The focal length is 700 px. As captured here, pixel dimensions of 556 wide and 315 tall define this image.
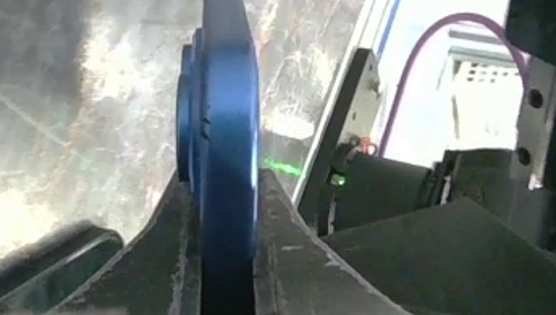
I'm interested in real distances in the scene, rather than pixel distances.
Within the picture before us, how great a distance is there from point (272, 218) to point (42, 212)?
0.426 feet

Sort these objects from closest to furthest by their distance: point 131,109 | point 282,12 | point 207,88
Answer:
point 207,88, point 131,109, point 282,12

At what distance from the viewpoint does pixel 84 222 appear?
23.7 cm

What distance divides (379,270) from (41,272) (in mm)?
103

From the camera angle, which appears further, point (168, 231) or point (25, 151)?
point (25, 151)

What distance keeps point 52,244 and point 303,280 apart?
0.514 ft

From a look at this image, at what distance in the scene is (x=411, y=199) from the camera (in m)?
0.436

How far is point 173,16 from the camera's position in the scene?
0.259m

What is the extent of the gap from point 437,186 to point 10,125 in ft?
1.009

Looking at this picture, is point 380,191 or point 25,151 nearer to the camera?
point 25,151

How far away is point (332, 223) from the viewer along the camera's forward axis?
448 millimetres

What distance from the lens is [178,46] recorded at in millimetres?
267

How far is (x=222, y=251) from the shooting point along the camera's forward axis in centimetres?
9.2

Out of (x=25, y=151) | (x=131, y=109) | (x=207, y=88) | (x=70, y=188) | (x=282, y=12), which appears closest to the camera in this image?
(x=207, y=88)

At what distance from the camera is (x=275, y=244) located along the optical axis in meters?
0.099

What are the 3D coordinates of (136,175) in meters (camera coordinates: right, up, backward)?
(-0.053, -0.006, -0.261)

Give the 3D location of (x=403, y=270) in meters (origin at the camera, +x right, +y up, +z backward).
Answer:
(0.035, -0.031, -0.201)

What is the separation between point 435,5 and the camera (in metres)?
0.632

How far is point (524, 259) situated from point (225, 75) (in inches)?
5.76

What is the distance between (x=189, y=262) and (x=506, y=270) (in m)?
0.136

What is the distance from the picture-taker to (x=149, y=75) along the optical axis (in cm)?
25.2

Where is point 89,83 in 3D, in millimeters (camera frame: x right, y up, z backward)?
(-61, 24, -221)

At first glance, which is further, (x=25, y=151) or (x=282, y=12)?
(x=282, y=12)
